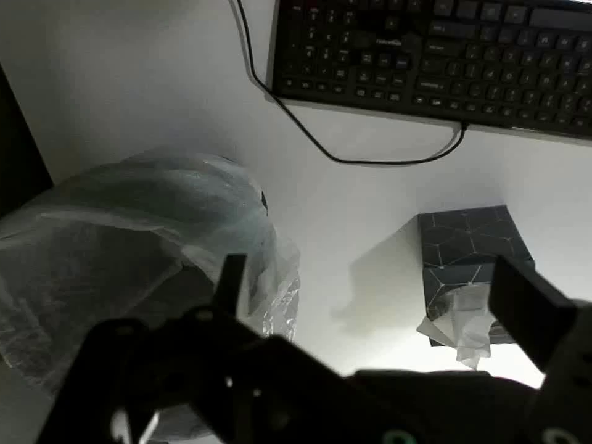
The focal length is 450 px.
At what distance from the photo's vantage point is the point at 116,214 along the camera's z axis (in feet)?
1.129

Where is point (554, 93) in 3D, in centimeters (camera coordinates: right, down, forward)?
(27.5, -13.7, 49.4)

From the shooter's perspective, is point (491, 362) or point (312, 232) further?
point (491, 362)

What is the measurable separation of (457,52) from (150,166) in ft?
1.118

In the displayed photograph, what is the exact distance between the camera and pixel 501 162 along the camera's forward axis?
0.551 metres

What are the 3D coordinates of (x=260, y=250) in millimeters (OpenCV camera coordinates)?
(-32, 26, 409)

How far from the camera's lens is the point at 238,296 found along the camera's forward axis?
0.129 meters

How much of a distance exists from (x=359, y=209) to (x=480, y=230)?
0.155 metres

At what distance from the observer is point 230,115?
1.890 ft

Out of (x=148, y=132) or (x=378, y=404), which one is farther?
(x=148, y=132)

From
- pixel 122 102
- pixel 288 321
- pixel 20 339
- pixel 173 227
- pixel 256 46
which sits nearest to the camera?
pixel 173 227

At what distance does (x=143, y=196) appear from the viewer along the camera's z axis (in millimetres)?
365

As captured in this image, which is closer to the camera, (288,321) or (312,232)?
(288,321)

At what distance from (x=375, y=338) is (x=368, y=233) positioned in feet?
0.634

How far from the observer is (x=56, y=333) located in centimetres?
49.0

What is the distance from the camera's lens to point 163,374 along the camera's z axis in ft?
0.365

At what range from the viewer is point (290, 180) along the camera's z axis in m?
0.608

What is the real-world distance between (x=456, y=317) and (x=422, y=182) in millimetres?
186

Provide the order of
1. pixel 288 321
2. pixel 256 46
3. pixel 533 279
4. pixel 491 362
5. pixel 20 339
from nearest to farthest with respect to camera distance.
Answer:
pixel 533 279, pixel 288 321, pixel 20 339, pixel 256 46, pixel 491 362

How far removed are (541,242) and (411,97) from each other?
0.856ft

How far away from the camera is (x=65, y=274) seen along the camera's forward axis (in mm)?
498

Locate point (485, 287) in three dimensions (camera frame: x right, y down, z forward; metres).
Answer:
(0.200, 0.069, 0.485)

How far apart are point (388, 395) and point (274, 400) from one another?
2.3cm
